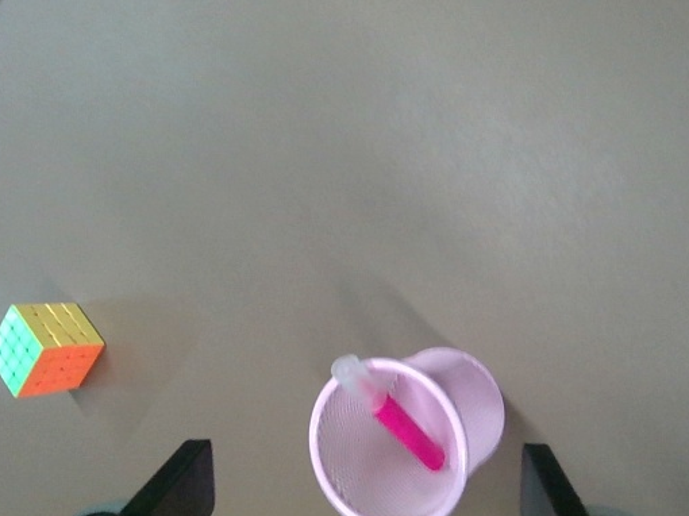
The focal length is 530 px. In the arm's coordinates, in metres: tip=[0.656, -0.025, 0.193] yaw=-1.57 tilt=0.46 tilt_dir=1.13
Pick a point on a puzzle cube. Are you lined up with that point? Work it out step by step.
Puzzle cube: pixel (43, 349)
Where the gripper would land: (459, 422)
Gap right in the picture ≈ -0.382 m
Gap up in the picture ≈ 0.032 m
Picture right, in the arm's axes = (cos(yaw), sin(yaw)) = (cos(-1.57), sin(-1.57)) = (0.001, -1.000)
Picture up, in the arm's axes = (-sin(yaw), cos(yaw)) = (1.000, 0.001)
Move = gap right × picture right + gap up × picture up = -0.382 × (0.001, -1.000) + 0.032 × (1.000, 0.001) = (0.032, 0.382) m
Goal = tip + move = (0.656, -0.025) + (0.032, 0.382) = (0.688, 0.357) m
Length of the move = √(0.032² + 0.382²) = 0.383 m
Lined up (within 0.02 m)? 0.383 ≥ 0.02, so no
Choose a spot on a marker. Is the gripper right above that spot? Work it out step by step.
Marker: pixel (411, 431)
Where the gripper would land: (459, 422)
Gap right in the picture ≈ -0.045 m
Gap up in the picture ≈ -0.015 m
Picture right, in the arm's axes = (cos(yaw), sin(yaw)) = (cos(-1.57), sin(-1.57)) = (0.001, -1.000)
Picture up, in the arm's axes = (-sin(yaw), cos(yaw)) = (1.000, 0.001)
Move = gap right × picture right + gap up × picture up = -0.045 × (0.001, -1.000) + (-0.015) × (1.000, 0.001) = (-0.015, 0.045) m
Goal = tip + move = (0.656, -0.025) + (-0.015, 0.045) = (0.641, 0.020) m
Length of the move = √((-0.015)² + 0.045²) = 0.047 m
Lined up (within 0.02 m)? 0.047 ≥ 0.02, so no
